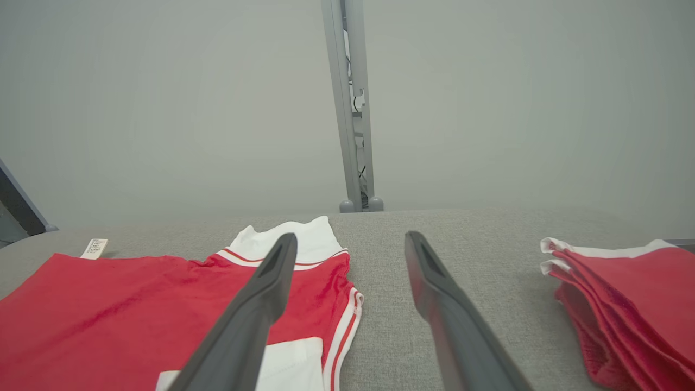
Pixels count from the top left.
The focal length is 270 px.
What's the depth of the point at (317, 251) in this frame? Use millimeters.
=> The point at (317, 251) sits about 309 mm away.
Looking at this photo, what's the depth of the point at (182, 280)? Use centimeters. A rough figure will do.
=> Maybe 29 cm.
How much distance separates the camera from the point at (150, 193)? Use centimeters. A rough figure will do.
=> 73 cm, roughly.
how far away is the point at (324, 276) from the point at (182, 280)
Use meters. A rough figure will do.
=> Close to 0.16 m.
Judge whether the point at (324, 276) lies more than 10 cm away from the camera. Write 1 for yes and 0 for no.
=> 1
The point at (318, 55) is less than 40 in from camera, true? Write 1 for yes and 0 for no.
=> 1
